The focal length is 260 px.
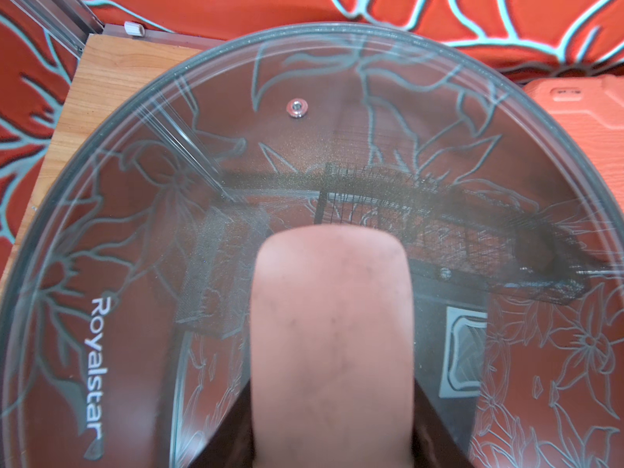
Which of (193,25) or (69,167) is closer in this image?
(69,167)

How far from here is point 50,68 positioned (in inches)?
11.47

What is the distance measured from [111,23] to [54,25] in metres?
0.05

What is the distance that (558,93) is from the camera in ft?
0.55

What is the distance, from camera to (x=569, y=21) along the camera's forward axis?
187 millimetres

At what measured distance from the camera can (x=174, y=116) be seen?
161mm

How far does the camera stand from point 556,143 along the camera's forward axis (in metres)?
0.13

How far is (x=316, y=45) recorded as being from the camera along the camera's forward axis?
0.486 feet

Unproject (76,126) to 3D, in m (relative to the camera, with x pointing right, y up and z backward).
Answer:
(-0.217, 0.094, -0.259)

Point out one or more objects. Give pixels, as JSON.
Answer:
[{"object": "glass pot lid", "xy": [359, 133]}]

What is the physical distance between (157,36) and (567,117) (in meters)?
0.38

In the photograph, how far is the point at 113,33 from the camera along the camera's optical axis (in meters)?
0.29

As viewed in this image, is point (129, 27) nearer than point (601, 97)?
No

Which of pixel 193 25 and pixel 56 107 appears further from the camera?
pixel 56 107

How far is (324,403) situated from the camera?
0.07 m

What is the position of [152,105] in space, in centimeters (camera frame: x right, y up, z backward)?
(-8.9, 6.9, -15.4)

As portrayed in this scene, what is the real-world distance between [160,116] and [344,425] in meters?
0.17

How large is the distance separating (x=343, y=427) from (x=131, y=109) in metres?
0.17
